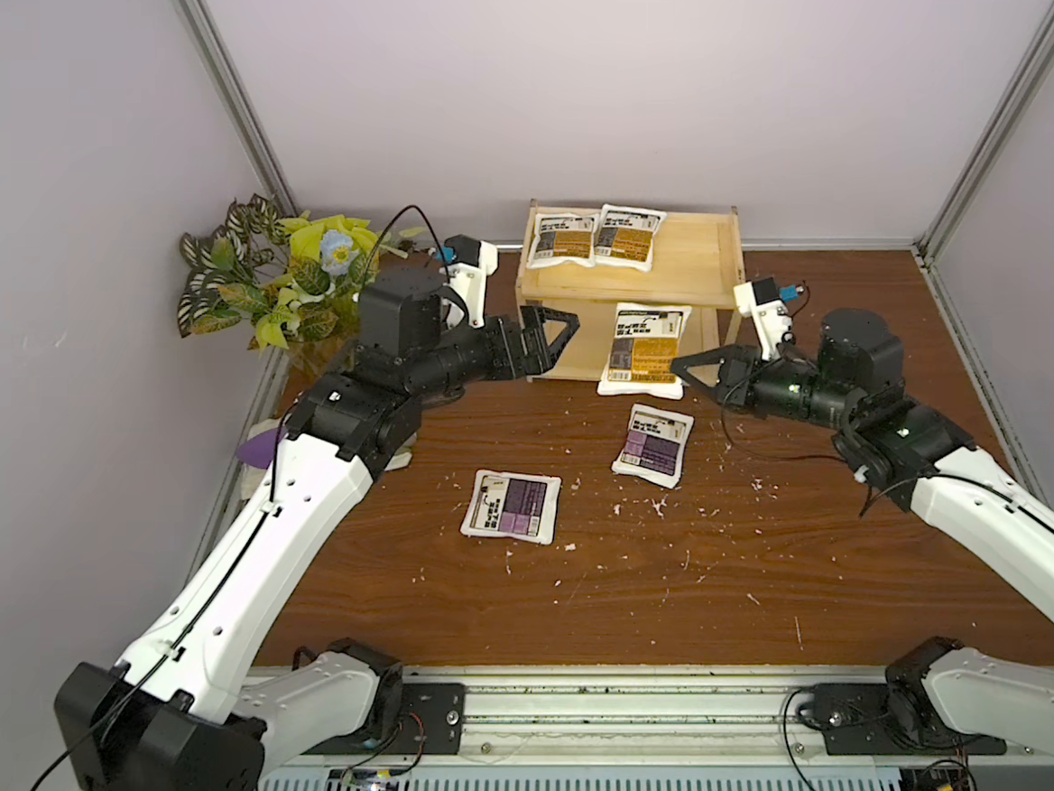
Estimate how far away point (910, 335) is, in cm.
110.9
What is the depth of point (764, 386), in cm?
65.3
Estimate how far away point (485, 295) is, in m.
0.645
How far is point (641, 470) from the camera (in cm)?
94.3
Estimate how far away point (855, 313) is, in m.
0.602
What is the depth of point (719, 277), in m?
0.911
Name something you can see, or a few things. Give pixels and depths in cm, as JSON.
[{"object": "yellow coffee bag", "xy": [560, 237], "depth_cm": 93.3}, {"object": "yellow coffee bag", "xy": [625, 235], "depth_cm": 93.0}]
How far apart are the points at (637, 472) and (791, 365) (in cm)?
36.3
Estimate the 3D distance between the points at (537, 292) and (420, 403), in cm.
37.0
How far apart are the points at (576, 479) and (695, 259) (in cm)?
35.8
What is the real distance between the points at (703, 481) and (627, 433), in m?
0.129
